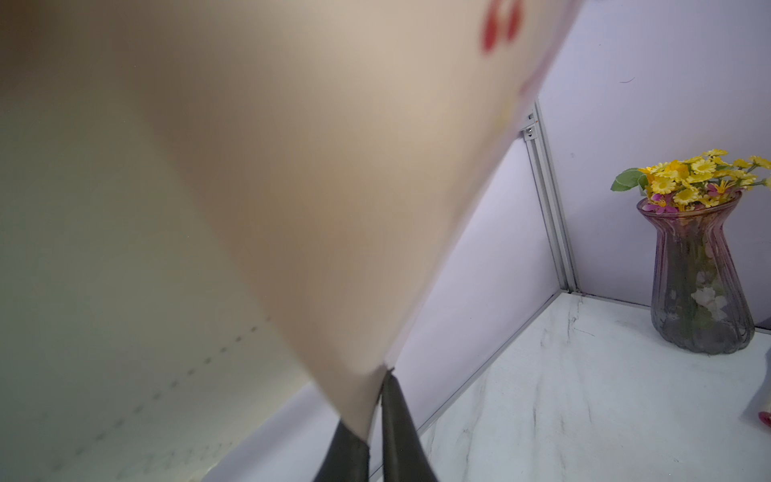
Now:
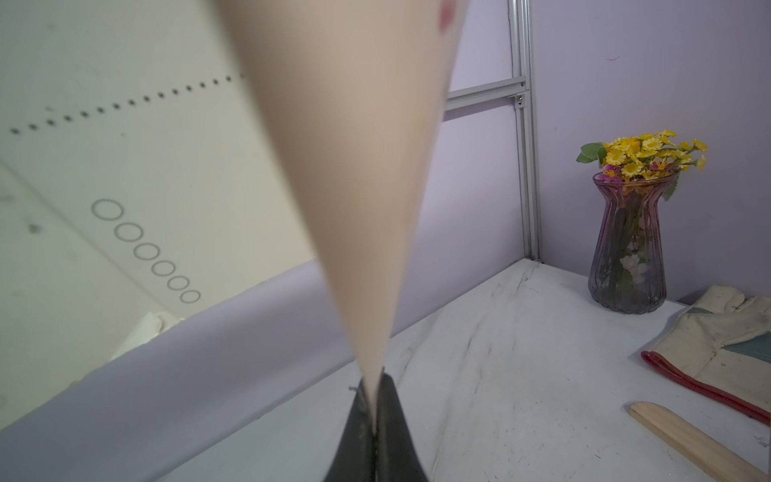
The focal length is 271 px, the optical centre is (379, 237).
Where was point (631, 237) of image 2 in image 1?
[698, 268]
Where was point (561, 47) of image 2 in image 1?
[565, 77]
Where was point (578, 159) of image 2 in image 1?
[613, 188]
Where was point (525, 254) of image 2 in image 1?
[561, 287]
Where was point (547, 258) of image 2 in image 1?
[587, 287]
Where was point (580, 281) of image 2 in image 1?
[639, 316]
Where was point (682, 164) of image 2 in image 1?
[746, 185]
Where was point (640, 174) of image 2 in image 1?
[697, 200]
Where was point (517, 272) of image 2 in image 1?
[560, 311]
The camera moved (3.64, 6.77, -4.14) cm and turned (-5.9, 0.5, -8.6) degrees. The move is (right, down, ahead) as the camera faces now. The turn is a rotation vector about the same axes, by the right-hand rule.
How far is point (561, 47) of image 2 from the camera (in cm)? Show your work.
Same point in image 1: (565, 77)
Lens distortion: small, but non-square pixels can throw off triangulation
Estimated depth: about 52.6 cm
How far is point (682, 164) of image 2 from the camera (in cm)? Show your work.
Same point in image 1: (746, 185)
Lens distortion: small
With the camera's turn undone = (746, 185) rotated by (5.9, -0.5, 8.6) degrees = (750, 212)
Shift in x = 750 - 682 = 68 px
Pixels from centre = 750 - 379 = 371 px
Depth = (focal length * move right - pixels from centre * move ahead) / shift = (271 * 3.64 - 371 * (-4.14)) / 68 = (986.44 - (-1535.94)) / 68 = 2522.38 / 68 = 37.1 cm
